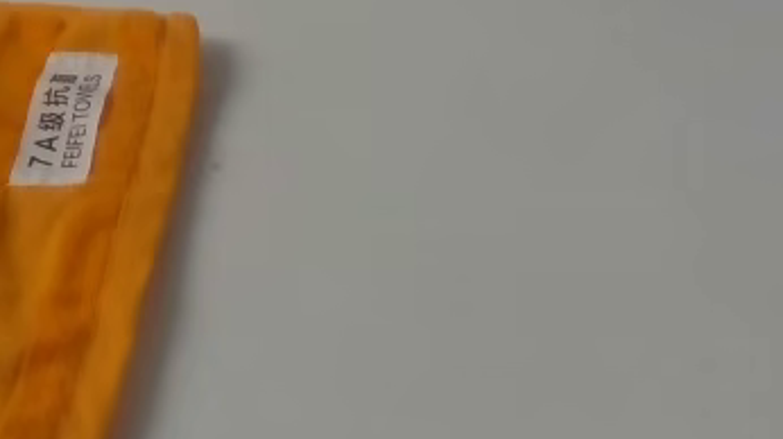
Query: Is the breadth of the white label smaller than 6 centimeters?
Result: yep
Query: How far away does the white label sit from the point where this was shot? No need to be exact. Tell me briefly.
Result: That's 52 centimeters.
